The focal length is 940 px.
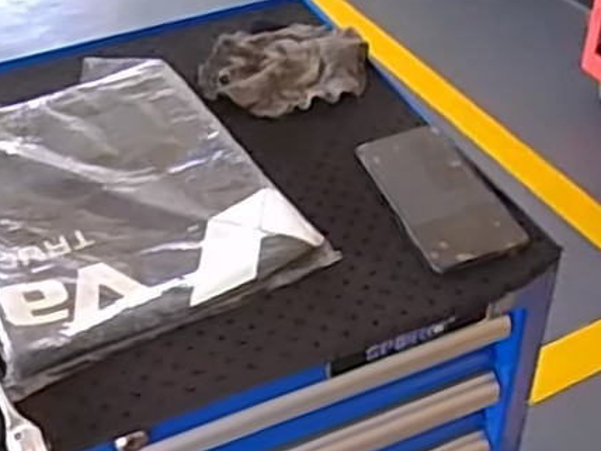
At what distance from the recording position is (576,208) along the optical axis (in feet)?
7.178

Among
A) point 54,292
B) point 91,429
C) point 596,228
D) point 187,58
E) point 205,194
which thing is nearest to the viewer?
point 91,429

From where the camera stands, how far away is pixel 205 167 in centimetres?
76.2

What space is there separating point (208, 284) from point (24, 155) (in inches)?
8.90

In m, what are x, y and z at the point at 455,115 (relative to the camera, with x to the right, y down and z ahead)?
(0.413, -0.292, 2.521)

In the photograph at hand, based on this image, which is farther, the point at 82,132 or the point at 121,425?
the point at 82,132

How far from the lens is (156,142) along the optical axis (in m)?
0.791

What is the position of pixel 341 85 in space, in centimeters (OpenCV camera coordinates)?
(3.7, -12.8, 85.6)

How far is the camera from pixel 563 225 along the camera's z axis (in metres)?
2.230

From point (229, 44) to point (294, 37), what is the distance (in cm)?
6.4

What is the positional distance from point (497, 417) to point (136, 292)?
345 millimetres

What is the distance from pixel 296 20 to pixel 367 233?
0.328 meters

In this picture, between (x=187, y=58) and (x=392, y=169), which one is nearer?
(x=392, y=169)

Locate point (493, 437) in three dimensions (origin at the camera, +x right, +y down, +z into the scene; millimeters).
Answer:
(170, 186, 831)

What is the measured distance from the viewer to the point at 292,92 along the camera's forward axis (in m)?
0.859

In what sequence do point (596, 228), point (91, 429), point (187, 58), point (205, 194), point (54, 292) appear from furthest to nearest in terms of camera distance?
point (596, 228) → point (187, 58) → point (205, 194) → point (54, 292) → point (91, 429)

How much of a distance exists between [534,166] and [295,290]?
166.6 centimetres

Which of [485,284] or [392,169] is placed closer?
[485,284]

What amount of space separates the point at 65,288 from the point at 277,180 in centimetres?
19.8

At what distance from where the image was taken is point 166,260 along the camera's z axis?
692 millimetres

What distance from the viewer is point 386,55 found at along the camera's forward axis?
2668 mm

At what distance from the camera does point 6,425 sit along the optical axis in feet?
1.881

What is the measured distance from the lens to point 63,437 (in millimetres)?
576
